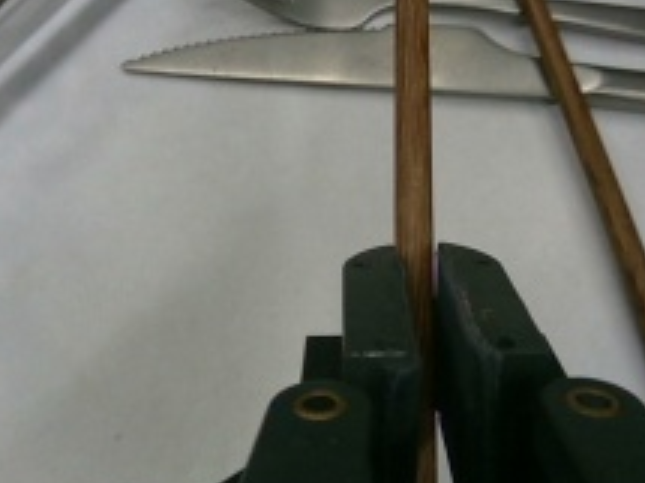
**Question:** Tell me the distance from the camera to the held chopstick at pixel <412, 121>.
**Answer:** 0.093 m, roughly.

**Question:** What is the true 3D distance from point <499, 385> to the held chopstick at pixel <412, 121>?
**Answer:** Looks like 0.040 m.

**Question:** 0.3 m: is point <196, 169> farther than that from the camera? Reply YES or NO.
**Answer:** NO

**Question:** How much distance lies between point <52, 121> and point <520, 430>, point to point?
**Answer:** Looks like 0.148 m.

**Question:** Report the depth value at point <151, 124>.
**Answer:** 0.175 m or so.

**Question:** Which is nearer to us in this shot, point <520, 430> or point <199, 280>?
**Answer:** Point <520, 430> is the nearer one.

